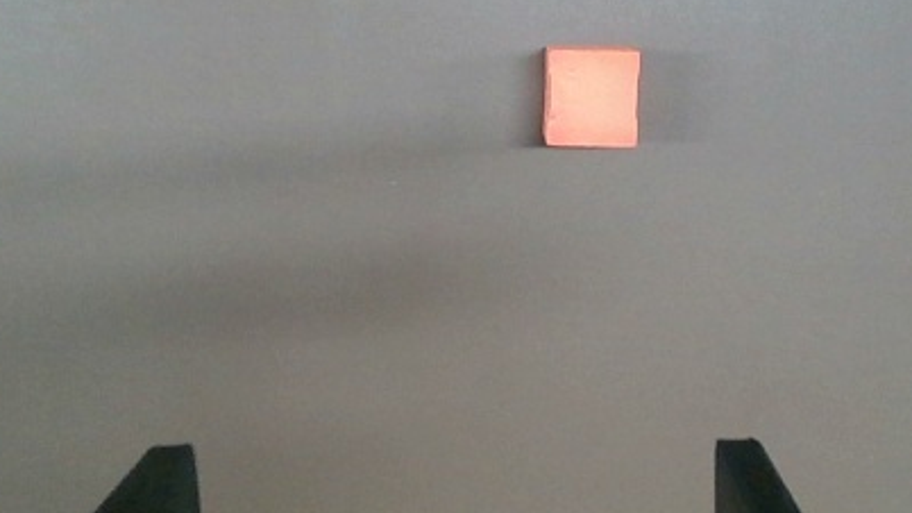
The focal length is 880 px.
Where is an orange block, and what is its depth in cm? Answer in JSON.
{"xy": [588, 98], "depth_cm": 59.2}
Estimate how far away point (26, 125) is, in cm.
63.9
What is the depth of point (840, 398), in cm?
66.1
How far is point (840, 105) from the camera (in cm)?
62.9
